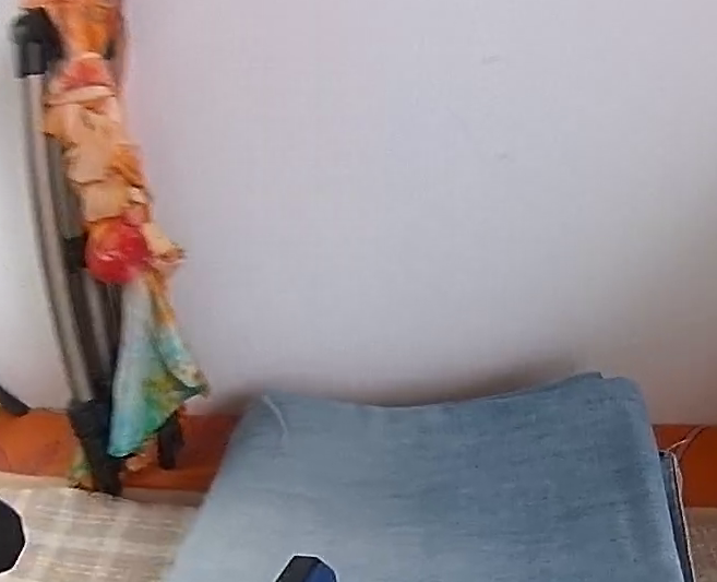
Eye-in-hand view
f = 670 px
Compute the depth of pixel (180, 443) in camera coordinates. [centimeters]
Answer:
44.2 cm from the camera.
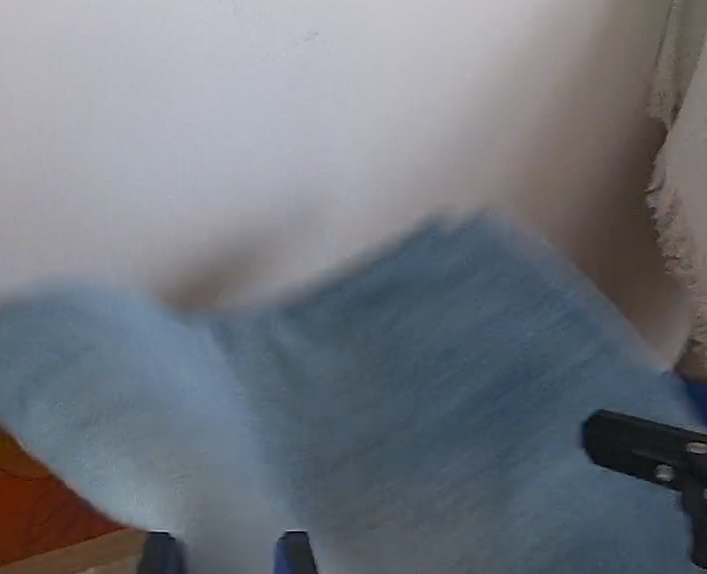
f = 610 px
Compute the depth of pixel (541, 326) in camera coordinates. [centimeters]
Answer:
21.8 cm from the camera.
